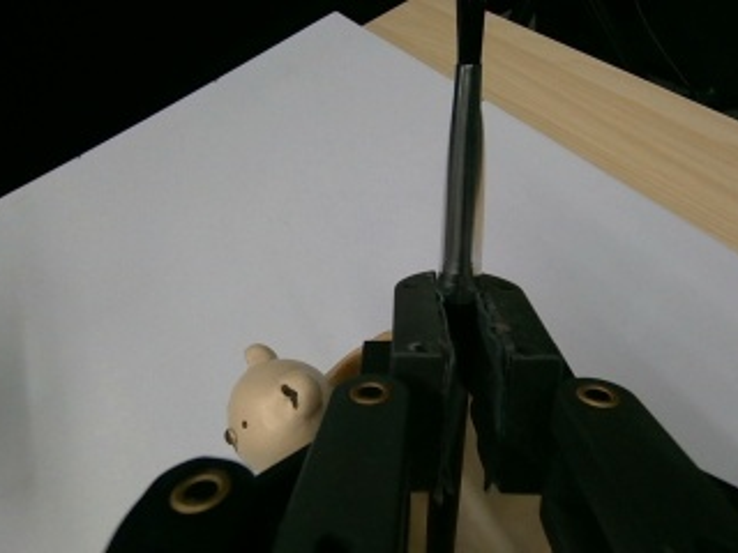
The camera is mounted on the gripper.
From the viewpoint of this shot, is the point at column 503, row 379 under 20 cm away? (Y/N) Y
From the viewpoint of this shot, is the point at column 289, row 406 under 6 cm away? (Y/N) N
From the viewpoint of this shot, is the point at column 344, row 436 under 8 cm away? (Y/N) Y
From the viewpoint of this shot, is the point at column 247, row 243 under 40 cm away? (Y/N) Y
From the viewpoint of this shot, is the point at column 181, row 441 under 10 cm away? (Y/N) N
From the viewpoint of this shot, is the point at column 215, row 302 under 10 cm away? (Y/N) N
